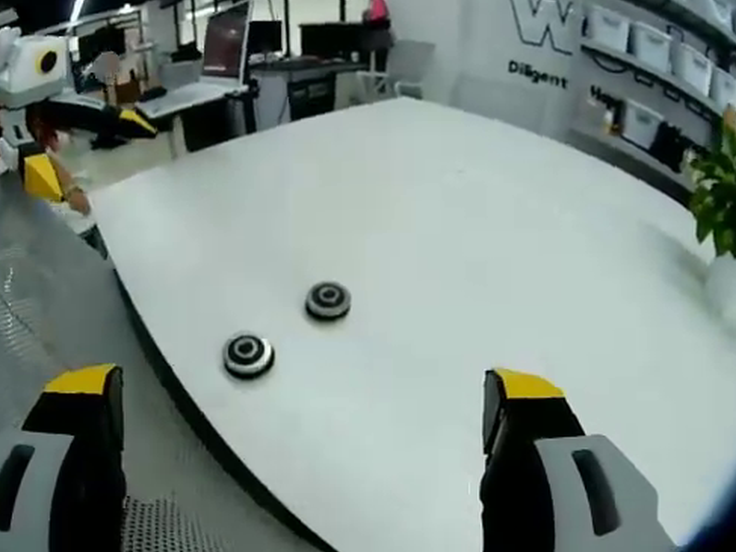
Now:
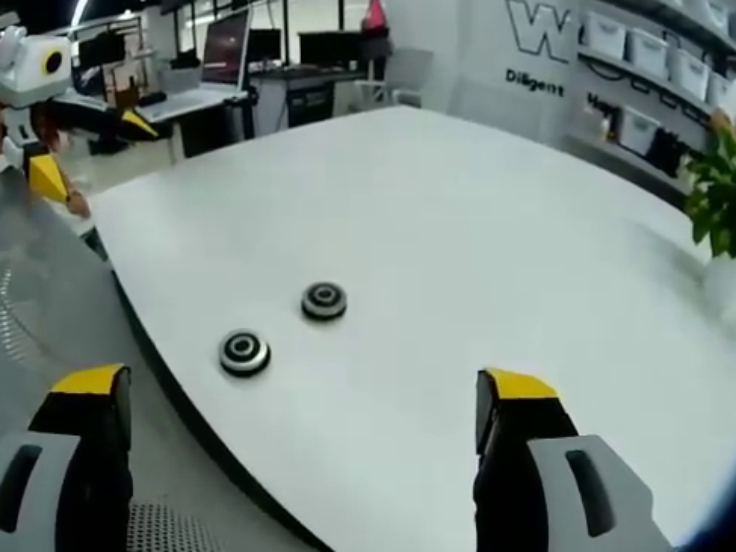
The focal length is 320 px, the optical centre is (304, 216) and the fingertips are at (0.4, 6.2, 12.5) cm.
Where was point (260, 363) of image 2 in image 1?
[264, 365]
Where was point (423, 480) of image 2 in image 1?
[432, 479]
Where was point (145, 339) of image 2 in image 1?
[148, 339]
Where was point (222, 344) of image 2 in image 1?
[226, 346]
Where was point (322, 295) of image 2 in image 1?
[326, 295]
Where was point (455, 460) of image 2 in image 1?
[463, 460]
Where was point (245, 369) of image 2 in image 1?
[249, 372]
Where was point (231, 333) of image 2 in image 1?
[235, 335]
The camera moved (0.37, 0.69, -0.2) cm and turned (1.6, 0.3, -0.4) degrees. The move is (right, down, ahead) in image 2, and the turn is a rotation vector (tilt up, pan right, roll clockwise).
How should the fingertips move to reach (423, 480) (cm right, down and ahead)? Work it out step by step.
In image 1: (432, 479)
Lens distortion: too large to triangulate
Estimated depth ≈ 15.5 cm
Right of the camera ≈ 8.3 cm
Down from the camera ≈ 18.4 cm
From the fingertips = (right, down, depth) − fingertips = (8.3, 18.4, 15.5) − (0.4, 6.2, 12.5) = (7.9, 12.2, 3.0) cm
Is that point where the fingertips would close? no
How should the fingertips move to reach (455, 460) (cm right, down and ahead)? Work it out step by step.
In image 1: (463, 460)
Lens distortion: too large to triangulate
Estimated depth ≈ 16.3 cm
Right of the camera ≈ 11.0 cm
Down from the camera ≈ 17.8 cm
From the fingertips = (right, down, depth) − fingertips = (11.0, 17.8, 16.3) − (0.4, 6.2, 12.5) = (10.6, 11.6, 3.8) cm
Is that point where the fingertips would close? no
